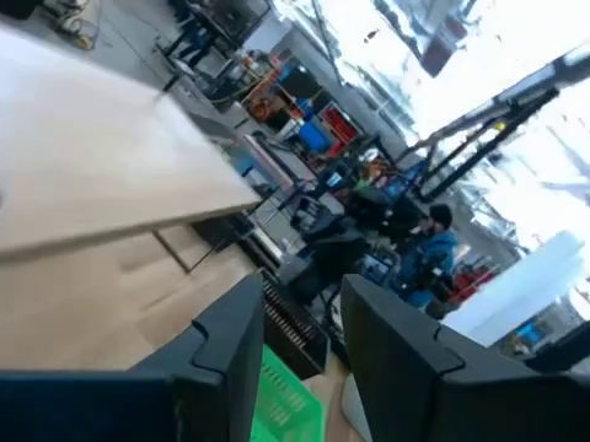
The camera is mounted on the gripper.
Prompt: how far ahead along the gripper direction is the green basket seen at (288,421)
Reply in plain English.
Response: Looks like 25.1 centimetres.

Prompt: In the end effector frame, what up/down move lines me up with the green basket seen at (288,421)? Reply in plain English.
Response: Roughly 31.0 centimetres down.

